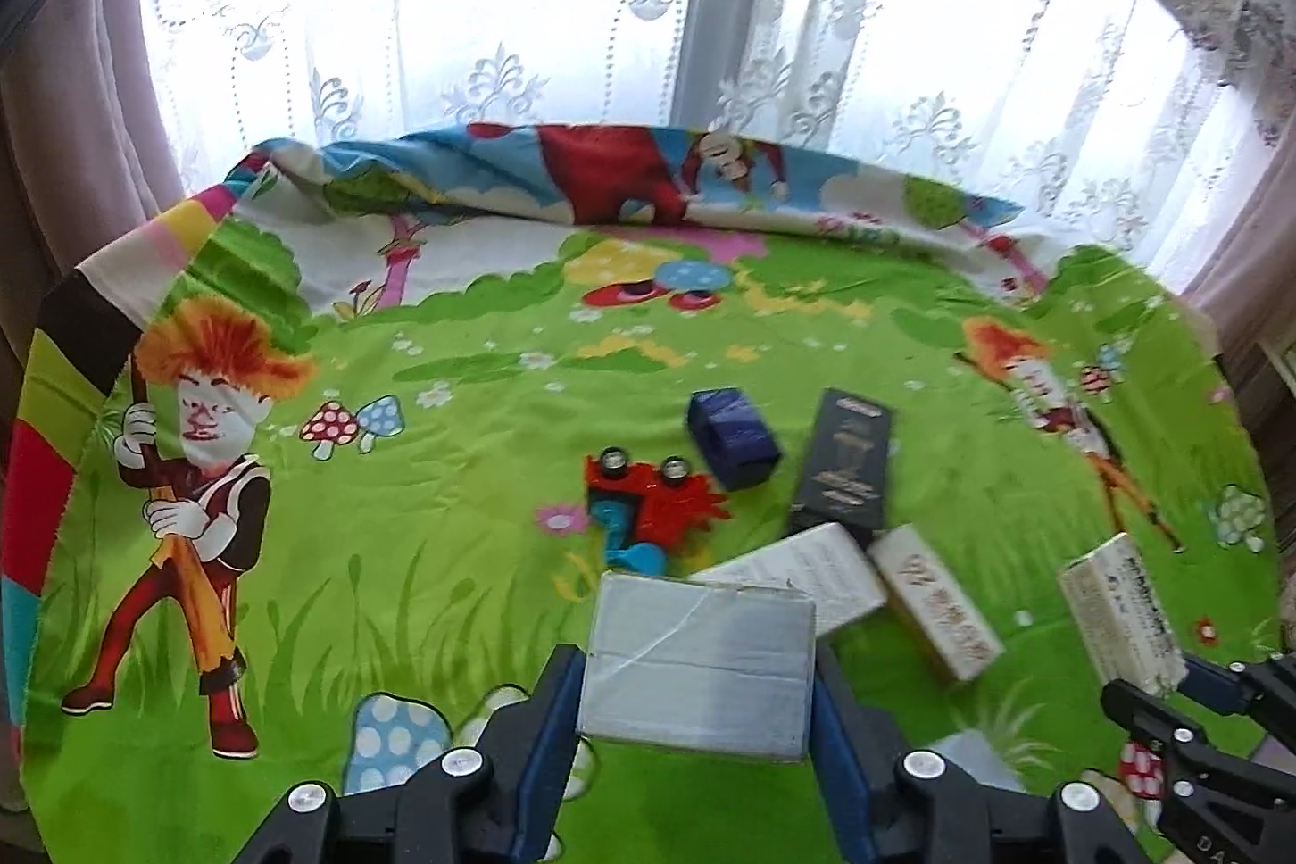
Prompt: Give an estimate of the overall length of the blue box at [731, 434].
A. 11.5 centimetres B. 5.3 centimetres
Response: B. 5.3 centimetres

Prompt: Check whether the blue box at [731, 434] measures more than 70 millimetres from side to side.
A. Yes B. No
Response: B. No

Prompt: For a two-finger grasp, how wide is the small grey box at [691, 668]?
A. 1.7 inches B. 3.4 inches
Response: A. 1.7 inches

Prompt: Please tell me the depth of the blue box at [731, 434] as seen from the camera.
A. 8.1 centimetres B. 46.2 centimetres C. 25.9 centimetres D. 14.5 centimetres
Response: C. 25.9 centimetres

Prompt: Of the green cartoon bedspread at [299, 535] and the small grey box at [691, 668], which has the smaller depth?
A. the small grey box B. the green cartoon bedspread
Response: A. the small grey box

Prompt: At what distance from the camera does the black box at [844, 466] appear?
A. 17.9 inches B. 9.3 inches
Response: B. 9.3 inches

